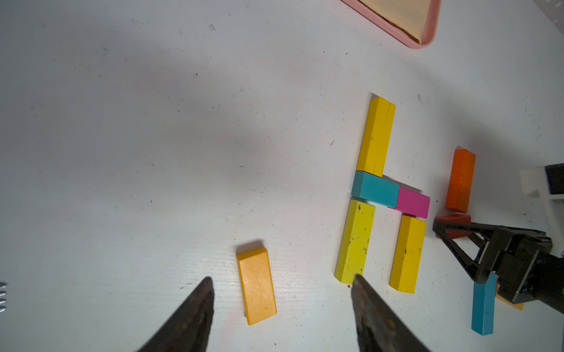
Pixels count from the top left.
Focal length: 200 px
**Question:** Can the hand, opened 1 cm, get around the short amber block located at (257, 284)? True or false?
**Answer:** False

